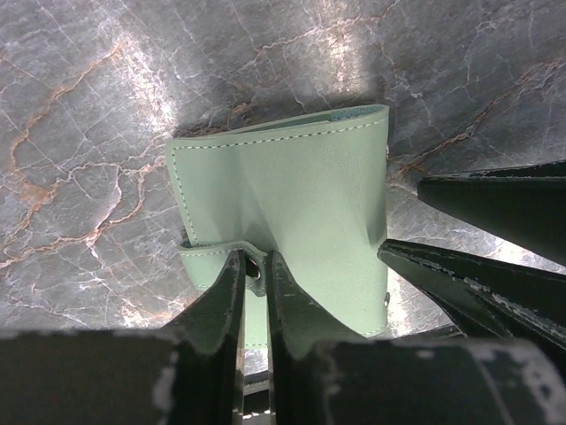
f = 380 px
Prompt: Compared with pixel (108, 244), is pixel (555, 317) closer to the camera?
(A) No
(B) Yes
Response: (B)

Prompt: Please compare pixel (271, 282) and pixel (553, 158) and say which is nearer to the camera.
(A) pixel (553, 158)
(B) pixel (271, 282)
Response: (B)

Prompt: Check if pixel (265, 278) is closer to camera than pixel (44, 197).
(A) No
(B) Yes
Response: (B)

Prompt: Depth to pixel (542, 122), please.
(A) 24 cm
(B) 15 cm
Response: (B)

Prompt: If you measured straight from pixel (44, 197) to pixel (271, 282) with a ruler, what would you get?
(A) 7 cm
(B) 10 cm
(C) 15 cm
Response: (B)

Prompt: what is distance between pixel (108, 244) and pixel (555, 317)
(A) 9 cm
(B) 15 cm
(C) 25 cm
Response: (B)

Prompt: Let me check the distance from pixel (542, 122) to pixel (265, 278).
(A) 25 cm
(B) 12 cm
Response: (B)

